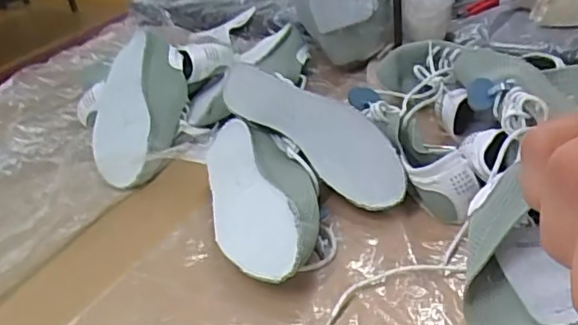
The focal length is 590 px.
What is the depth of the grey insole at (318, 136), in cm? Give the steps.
Edge pixels: (230, 67), (404, 199)
Actual size ~ 22.9 cm
Apparent size = sqrt((404 - 230)**2 + (199 - 67)**2) = 218 px
Distance from the camera = focal length * actual size / apparent size = 590 * 22.9 / 218 = 62.0 cm
